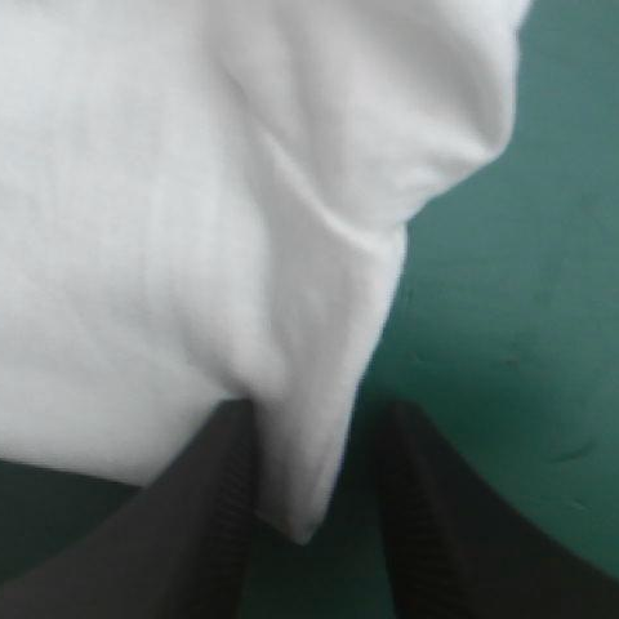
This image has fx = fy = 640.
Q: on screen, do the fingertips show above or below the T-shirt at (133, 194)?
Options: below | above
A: below
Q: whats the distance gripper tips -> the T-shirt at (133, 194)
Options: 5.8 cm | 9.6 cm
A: 5.8 cm
